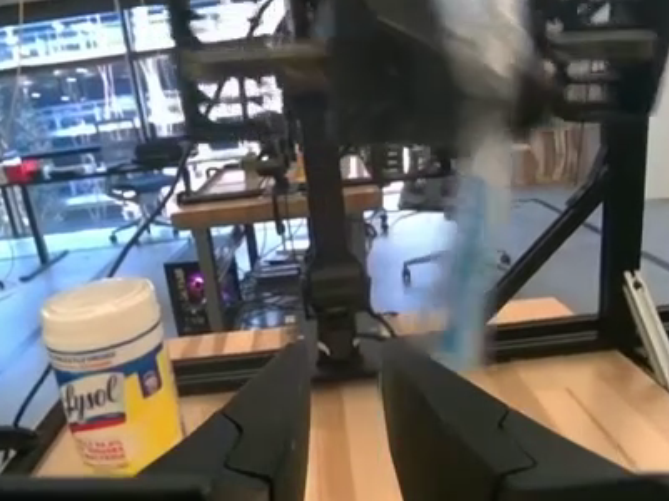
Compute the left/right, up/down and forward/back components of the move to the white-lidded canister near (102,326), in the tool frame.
Left 7.2 in, down 6.1 in, forward 12.6 in.
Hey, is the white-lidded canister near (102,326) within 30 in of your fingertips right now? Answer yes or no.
Yes.
